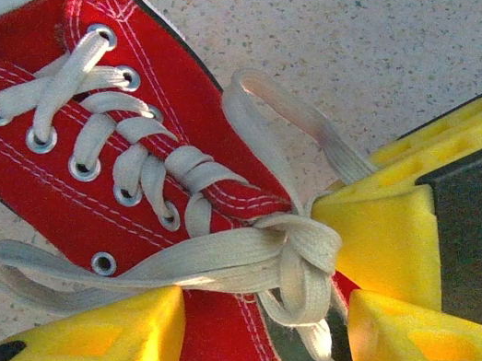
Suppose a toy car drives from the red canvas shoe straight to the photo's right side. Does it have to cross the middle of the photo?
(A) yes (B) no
(A)
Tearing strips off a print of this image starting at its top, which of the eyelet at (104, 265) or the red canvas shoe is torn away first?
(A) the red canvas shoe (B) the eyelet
(A)
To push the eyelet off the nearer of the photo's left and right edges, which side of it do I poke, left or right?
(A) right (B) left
(A)
